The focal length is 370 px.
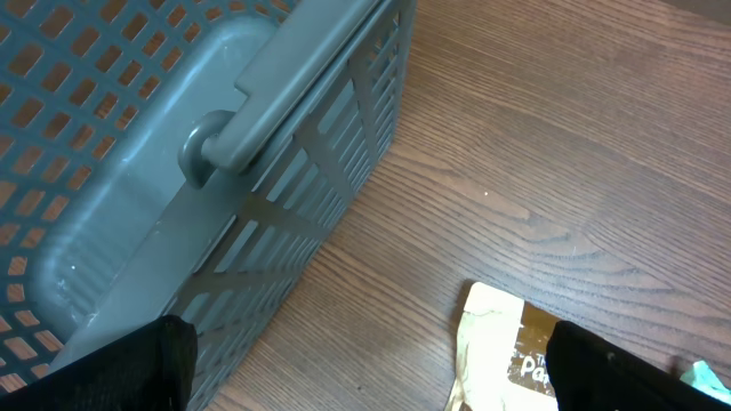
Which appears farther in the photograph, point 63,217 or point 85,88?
point 63,217

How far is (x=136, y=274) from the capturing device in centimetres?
11.4

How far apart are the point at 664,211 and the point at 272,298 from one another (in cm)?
35.0

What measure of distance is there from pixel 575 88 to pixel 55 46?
0.450 metres

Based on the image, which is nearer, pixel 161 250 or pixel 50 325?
pixel 161 250

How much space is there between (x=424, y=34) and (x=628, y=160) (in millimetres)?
238

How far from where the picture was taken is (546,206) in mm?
346

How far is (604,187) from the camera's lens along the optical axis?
34.3 cm

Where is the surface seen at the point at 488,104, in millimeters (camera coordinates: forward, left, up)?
(373, -122, 102)

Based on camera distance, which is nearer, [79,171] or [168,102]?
[79,171]

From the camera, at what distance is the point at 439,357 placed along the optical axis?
0.332 meters

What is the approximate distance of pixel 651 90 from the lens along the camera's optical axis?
1.164 feet

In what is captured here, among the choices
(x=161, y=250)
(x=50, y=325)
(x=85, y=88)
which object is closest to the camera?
(x=161, y=250)

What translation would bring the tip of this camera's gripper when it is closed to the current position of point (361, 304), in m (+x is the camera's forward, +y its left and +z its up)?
(0.254, 0.004, -0.059)

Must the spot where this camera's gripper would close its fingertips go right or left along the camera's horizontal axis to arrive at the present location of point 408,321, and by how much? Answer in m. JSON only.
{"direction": "right", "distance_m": 0.039}

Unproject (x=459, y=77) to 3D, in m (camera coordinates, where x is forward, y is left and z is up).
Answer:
(0.382, -0.096, 0.133)

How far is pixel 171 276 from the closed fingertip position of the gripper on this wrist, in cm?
6.3

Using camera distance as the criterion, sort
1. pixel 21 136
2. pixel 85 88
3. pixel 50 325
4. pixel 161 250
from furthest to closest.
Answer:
1. pixel 50 325
2. pixel 85 88
3. pixel 21 136
4. pixel 161 250

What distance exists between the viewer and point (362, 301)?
0.350 metres

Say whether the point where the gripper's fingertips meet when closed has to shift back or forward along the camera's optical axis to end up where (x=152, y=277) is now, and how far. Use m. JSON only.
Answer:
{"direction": "forward", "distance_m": 0.019}

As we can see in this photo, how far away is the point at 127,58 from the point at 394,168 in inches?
10.45

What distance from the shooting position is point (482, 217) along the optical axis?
35.1 centimetres

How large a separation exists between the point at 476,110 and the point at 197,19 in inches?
11.61

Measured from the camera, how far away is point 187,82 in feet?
1.286

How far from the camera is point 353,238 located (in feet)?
1.190

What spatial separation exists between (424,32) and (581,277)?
0.291 metres

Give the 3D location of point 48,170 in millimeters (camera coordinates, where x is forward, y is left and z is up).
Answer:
(322, 280, 31)
